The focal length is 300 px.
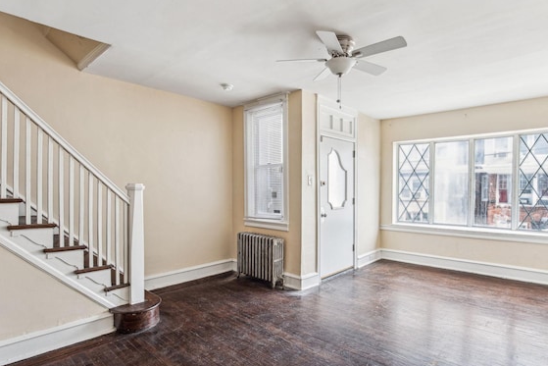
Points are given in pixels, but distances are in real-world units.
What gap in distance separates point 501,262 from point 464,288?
1.05m

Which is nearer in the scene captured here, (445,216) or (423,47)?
(423,47)

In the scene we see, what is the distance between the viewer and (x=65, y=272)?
8.84 ft

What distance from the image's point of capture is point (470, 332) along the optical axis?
113 inches

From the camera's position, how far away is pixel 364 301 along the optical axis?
3.68 meters

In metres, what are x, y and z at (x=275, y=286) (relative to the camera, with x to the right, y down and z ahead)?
(0.03, 1.46, 4.27)

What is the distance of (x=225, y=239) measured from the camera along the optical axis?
504 centimetres

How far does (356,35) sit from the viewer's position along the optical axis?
8.61ft

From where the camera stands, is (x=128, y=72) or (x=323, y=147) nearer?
(x=128, y=72)

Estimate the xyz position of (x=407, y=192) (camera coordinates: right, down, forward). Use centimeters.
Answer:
(255, 19, 574)

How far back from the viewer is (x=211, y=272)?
478 cm

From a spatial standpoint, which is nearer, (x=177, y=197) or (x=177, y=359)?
(x=177, y=359)

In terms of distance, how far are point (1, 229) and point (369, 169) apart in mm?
5046

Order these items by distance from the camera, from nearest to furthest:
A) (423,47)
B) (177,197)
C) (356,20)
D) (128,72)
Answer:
1. (356,20)
2. (423,47)
3. (128,72)
4. (177,197)

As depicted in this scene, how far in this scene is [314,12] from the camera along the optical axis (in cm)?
229

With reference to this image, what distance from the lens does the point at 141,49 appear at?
2.98m

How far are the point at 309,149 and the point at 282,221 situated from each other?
1082 millimetres

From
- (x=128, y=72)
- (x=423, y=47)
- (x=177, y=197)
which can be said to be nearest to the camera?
(x=423, y=47)

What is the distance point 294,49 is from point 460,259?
172 inches

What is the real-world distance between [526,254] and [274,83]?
4423 millimetres

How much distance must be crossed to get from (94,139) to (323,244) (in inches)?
130

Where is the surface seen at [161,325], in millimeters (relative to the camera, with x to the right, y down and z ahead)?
(-1137, 1438, 3071)

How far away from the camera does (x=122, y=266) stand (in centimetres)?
354
